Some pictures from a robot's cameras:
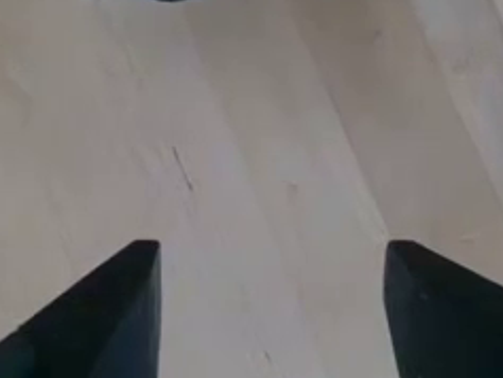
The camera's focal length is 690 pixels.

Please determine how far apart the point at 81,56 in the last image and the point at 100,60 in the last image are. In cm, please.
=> 1.0cm.
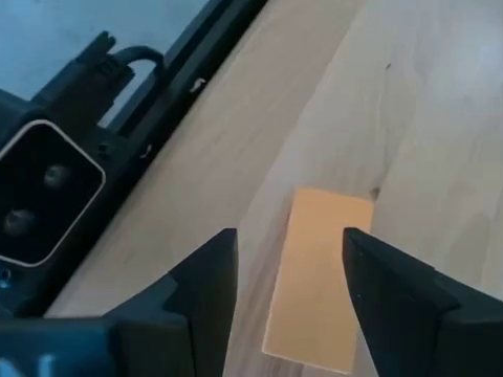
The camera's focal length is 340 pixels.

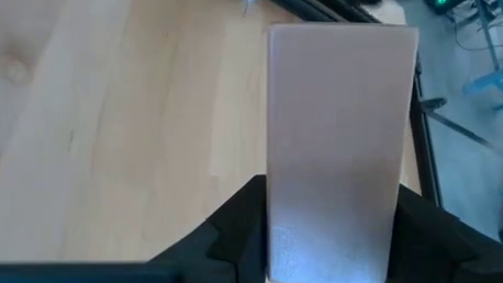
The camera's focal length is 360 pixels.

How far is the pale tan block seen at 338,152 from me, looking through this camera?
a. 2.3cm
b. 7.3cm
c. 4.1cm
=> b
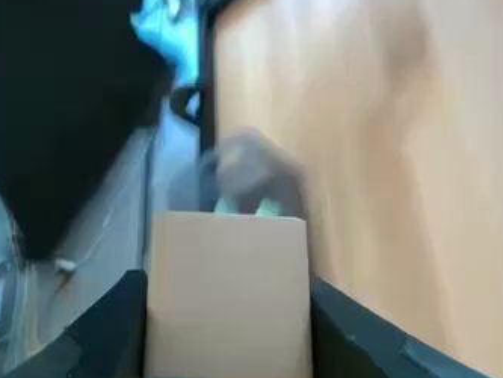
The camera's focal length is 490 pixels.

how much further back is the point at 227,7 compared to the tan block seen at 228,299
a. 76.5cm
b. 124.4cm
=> a
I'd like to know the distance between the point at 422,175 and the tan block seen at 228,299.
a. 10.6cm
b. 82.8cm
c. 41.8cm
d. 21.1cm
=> c
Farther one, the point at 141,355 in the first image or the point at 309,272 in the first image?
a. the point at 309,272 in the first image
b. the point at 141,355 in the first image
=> a
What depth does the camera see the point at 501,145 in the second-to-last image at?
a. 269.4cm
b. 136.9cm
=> a
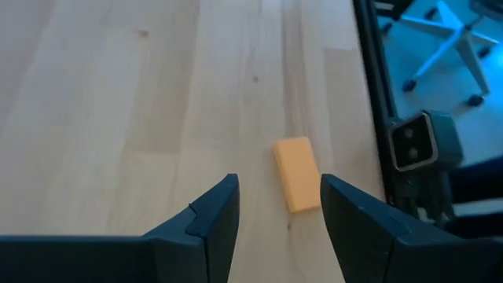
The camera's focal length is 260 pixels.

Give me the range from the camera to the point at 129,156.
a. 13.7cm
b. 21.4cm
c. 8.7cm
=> b
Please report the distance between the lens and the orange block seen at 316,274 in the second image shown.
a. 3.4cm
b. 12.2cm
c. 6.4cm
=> b
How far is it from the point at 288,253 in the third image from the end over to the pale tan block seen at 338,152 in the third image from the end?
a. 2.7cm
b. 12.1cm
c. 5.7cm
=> a
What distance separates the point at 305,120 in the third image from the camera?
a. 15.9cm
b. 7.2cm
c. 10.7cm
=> b
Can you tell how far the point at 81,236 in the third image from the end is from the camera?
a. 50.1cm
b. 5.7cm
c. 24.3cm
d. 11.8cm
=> c
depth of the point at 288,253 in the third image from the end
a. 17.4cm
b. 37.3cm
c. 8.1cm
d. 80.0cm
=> c
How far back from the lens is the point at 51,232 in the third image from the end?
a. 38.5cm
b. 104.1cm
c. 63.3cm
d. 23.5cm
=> d
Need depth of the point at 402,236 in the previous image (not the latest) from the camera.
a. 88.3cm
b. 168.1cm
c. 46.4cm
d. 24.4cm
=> c
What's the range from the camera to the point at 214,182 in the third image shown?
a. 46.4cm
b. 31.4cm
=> b
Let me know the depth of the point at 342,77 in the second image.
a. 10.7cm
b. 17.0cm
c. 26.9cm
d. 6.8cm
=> b
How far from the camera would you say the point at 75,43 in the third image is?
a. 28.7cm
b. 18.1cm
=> a
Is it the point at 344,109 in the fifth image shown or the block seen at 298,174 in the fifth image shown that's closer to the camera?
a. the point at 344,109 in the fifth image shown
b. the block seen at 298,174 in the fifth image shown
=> b
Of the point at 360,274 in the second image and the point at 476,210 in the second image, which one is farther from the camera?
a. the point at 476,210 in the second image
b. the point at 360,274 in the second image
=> a
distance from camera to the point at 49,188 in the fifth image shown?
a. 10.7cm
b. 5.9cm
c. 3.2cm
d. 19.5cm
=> d
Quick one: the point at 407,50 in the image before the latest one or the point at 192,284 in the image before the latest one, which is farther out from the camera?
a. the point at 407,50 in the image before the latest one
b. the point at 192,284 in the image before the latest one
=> a
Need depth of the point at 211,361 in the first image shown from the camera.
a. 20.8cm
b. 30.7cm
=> b
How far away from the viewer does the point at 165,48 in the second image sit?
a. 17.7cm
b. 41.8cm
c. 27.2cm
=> a
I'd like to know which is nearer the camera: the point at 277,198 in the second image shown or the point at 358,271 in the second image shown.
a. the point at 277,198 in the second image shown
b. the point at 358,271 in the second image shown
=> b
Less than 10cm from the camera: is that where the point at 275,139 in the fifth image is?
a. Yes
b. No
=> b
